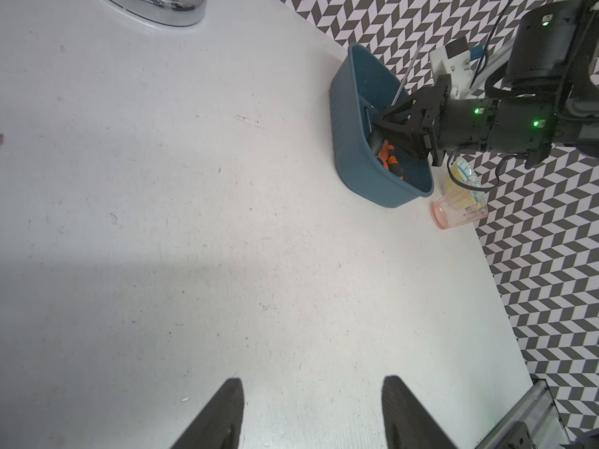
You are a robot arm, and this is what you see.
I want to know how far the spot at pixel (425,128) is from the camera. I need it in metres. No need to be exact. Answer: 0.33 metres
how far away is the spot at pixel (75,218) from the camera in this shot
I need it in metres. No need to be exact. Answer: 0.17 metres
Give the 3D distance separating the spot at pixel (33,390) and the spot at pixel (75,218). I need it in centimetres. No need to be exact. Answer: 10 centimetres
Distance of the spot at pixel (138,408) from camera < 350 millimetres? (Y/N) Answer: Y
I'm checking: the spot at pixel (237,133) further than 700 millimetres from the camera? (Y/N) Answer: N
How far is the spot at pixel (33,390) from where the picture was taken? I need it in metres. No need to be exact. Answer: 0.13 metres
